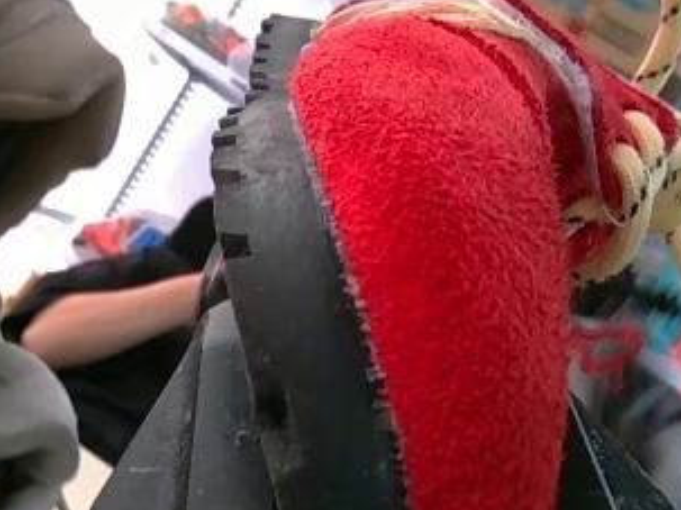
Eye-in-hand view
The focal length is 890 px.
- What's the 3D distance pixel [97, 52] to pixel [70, 441] in centimeters? Just the number.
= 11.6
- Report the depth value at pixel [293, 75]. Answer in centimeters. Just the number.
= 7.7
- Give me the range from the camera to pixel [70, 441]. Answer in centimeters. Just the number.
= 26.1
- Quick check: how far is pixel [232, 232] from pixel [432, 445] in centimeters? Just the number.
= 2.0
